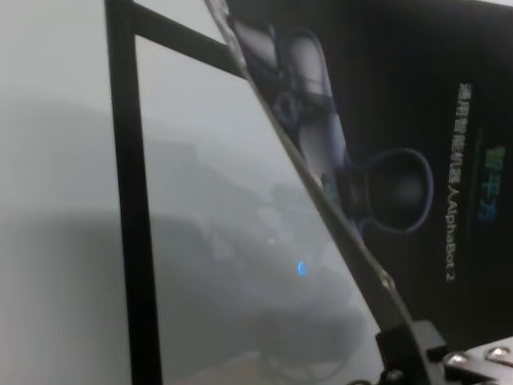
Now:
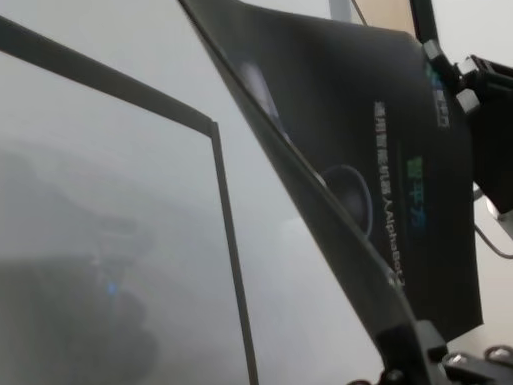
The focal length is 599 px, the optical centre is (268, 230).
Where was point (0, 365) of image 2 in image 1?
[259, 297]
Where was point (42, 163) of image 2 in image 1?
[281, 160]
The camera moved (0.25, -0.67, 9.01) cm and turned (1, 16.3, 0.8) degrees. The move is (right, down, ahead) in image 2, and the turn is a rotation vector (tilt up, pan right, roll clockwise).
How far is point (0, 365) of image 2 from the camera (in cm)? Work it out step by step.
Match in image 1: (259, 297)
Lens distortion: small
Without the rotation = (259, 297) rotated by (-1, -16.3, -0.8) degrees = (84, 312)
Shift in x = 84 − 0 = 84 px
Pixels from centre = 84 − 268 = -184 px
Depth = (focal length × move right − pixels from centre × move ahead) ÷ shift = (599 × 0.25 − (-184) × 9.01) ÷ 84 = (149.75 − (-1657.84)) ÷ 84 = 1807.59 ÷ 84 = 21.5 cm
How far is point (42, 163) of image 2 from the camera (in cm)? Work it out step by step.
Match in image 1: (281, 160)
Lens distortion: small
Without the rotation = (281, 160) rotated by (-1, -16.3, -0.8) degrees = (106, 169)
Shift in x = 106 − 42 = 64 px
Pixels from centre = 106 − 268 = -162 px
Depth = (focal length × move right − pixels from centre × move ahead) ÷ shift = (599 × 0.25 − (-162) × 9.01) ÷ 64 = (149.75 − (-1459.62)) ÷ 64 = 1609.37 ÷ 64 = 25.1 cm
